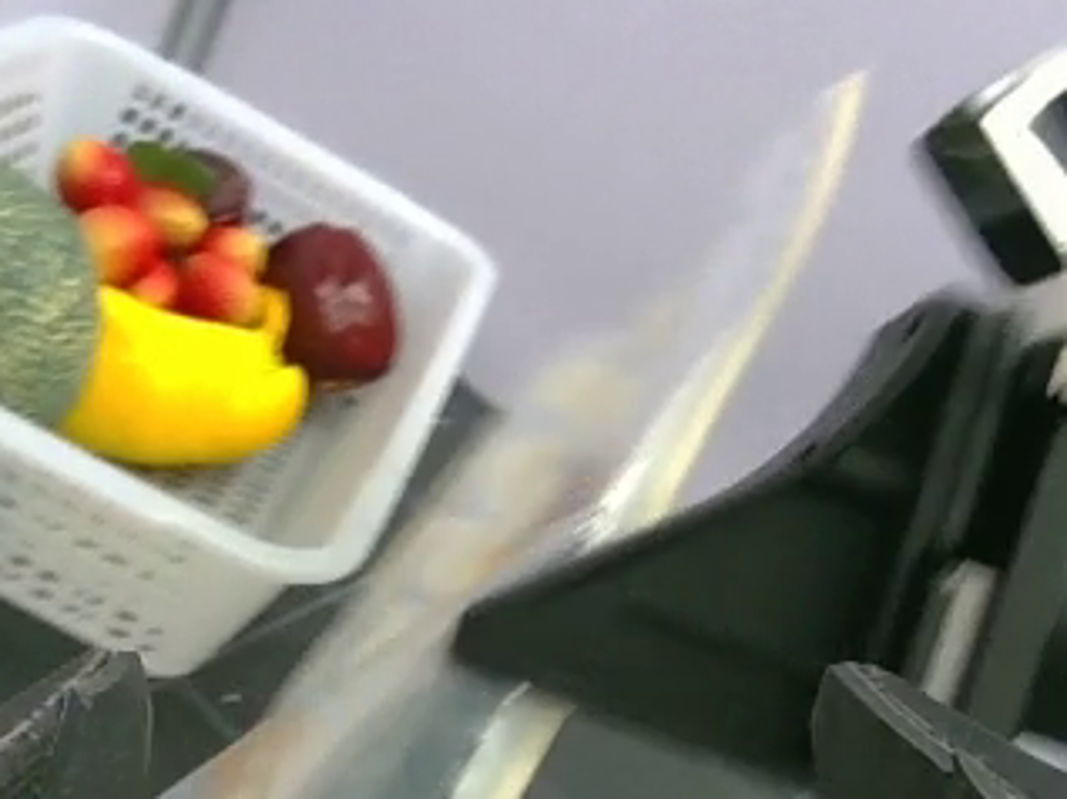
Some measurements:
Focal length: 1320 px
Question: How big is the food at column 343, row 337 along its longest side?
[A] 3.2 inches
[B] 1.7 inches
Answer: [A]

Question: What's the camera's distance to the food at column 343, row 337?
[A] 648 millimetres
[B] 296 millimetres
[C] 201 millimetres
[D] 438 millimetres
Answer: [A]

